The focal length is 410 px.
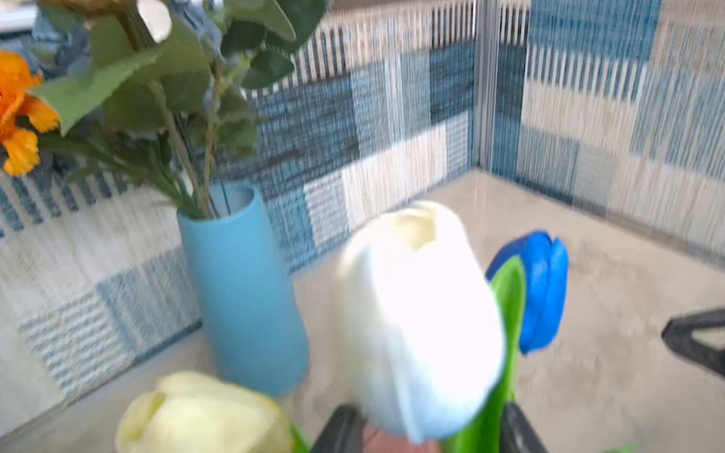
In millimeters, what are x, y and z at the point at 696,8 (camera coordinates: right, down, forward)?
(456, -279, 473)

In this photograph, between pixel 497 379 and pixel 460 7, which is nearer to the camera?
pixel 497 379

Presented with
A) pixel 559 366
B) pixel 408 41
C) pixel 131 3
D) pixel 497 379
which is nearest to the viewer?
pixel 497 379

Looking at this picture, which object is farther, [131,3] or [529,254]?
[131,3]

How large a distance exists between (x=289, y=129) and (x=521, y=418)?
0.56 metres

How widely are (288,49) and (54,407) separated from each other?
20.09 inches

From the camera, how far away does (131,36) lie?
0.20m

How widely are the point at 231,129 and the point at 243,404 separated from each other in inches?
11.74

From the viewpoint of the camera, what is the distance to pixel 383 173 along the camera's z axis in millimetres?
741

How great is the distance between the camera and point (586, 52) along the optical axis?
0.62 m

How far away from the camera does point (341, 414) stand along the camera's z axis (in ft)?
0.30

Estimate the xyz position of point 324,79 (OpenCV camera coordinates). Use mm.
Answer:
(-53, -203, 601)

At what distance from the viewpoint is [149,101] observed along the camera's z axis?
0.26m

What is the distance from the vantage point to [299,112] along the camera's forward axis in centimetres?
59.7

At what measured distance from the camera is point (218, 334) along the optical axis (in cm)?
43.4

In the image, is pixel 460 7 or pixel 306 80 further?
pixel 460 7

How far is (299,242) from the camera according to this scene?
68.4cm

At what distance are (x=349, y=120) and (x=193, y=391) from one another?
0.57m

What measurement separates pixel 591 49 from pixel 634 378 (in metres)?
0.48

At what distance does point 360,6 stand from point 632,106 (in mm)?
460

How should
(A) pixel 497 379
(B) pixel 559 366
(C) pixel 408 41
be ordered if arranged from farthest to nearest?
(C) pixel 408 41
(B) pixel 559 366
(A) pixel 497 379

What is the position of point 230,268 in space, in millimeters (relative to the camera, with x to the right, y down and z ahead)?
(-115, 33, 396)

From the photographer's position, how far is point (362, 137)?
0.68 meters
